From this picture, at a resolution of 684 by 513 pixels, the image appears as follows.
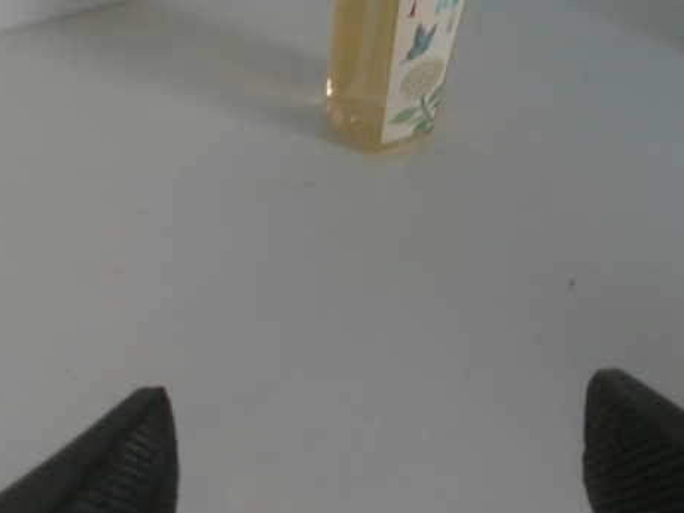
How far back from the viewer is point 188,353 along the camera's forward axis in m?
0.315

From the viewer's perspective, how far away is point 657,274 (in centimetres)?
36.7

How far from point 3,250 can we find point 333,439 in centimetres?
19.0

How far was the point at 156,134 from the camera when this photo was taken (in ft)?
1.331

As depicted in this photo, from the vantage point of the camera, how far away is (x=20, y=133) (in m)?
0.395

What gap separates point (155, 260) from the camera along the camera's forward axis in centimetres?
34.6

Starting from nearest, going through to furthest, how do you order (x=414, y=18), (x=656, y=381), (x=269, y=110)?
1. (x=656, y=381)
2. (x=414, y=18)
3. (x=269, y=110)

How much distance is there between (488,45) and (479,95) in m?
0.062

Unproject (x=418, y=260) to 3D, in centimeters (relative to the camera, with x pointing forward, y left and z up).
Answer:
(36.0, -4.1, -0.2)

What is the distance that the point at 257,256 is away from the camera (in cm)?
35.4

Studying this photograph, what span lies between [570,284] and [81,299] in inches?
9.79

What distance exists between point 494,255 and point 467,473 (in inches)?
4.96

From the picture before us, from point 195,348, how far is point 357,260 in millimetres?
96

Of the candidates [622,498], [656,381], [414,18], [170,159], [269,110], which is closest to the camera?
[622,498]

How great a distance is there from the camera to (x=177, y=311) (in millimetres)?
328

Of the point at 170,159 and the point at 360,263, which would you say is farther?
the point at 170,159

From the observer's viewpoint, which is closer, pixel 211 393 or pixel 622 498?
pixel 622 498

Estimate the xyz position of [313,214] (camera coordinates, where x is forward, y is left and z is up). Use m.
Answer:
(0.375, 0.016, 0.023)

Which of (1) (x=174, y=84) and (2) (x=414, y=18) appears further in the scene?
(1) (x=174, y=84)

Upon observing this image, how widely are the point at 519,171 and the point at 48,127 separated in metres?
0.282

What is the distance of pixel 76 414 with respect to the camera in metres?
0.291

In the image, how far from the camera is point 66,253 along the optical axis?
1.131 ft

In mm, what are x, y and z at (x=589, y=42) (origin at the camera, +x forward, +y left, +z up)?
(507, -188, 163)
